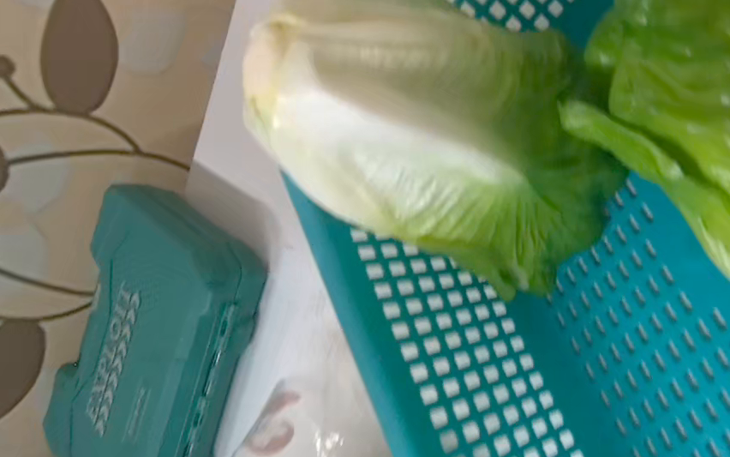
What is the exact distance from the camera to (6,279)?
61.7cm

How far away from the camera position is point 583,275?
0.29m

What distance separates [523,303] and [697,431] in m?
0.11

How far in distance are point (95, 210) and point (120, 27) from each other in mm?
166

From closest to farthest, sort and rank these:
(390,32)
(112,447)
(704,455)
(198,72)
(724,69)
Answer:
1. (724,69)
2. (390,32)
3. (704,455)
4. (112,447)
5. (198,72)

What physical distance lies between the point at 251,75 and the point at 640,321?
0.21 m

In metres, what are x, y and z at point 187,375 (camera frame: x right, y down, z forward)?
(-0.129, 0.106, 0.492)

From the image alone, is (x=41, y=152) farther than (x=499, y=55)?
Yes

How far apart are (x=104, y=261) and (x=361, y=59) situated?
45.9cm

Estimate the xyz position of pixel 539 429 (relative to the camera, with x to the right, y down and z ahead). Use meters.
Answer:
(0.086, 0.091, 0.265)

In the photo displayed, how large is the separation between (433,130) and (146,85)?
48.9 centimetres

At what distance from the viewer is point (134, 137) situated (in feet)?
2.08

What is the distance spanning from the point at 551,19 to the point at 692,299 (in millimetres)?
163

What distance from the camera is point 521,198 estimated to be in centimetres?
22.8

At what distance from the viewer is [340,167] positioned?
20.5cm

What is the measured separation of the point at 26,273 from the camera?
0.62 metres

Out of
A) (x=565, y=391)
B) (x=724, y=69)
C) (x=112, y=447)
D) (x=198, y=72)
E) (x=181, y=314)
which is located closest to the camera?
(x=724, y=69)

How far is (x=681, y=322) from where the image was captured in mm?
253

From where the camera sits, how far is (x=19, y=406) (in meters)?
0.67

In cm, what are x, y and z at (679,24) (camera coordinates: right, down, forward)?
(9.7, -5.9, 16.1)

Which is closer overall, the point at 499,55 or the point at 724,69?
the point at 724,69

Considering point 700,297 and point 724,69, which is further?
point 700,297

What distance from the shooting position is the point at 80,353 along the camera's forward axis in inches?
24.16
